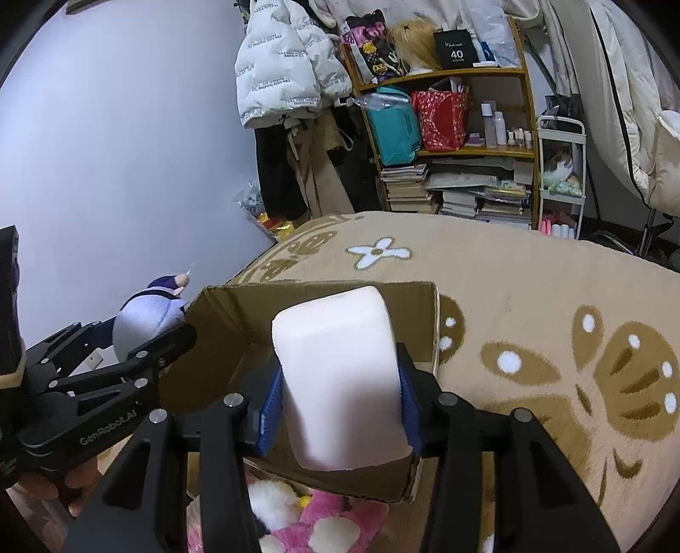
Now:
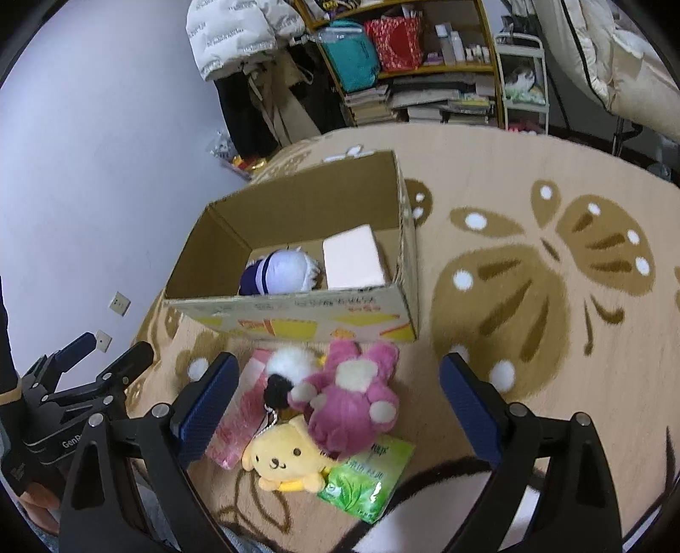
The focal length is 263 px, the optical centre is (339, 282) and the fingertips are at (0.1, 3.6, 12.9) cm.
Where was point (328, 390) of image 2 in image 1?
[298, 550]
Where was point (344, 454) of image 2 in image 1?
out of view
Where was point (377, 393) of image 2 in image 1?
out of view
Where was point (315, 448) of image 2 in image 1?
out of view
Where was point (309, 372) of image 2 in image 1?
[285, 519]
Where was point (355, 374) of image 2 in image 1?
[333, 540]
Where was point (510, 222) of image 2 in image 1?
[547, 364]
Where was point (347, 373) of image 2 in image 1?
[324, 536]
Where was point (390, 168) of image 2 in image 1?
[427, 305]
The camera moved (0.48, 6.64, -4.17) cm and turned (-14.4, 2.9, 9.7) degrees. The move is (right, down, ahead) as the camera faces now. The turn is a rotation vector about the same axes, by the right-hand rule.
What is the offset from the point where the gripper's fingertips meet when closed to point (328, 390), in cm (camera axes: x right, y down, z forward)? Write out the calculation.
Same point in image 1: (298, 550)
Lens distortion: too large to triangulate
Depth: about 17.2 cm
Right of the camera: about -0.8 cm
Down from the camera: about 7.6 cm
From the fingertips = (right, down, depth) - fingertips = (-0.8, 7.6, 17.2) - (0.1, 3.6, 12.9) = (-0.9, 4.0, 4.3) cm
Between the fingers? no
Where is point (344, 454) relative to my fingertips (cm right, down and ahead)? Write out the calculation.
Same point in image 1: out of view, so can't triangulate
Depth: about 14.3 cm
Right of the camera: about 0.3 cm
Down from the camera: about 11.1 cm
From the fingertips = (right, down, depth) - fingertips = (0.3, 11.1, 14.3) - (0.1, 3.6, 12.9) = (0.2, 7.5, 1.4) cm
Between the fingers? no
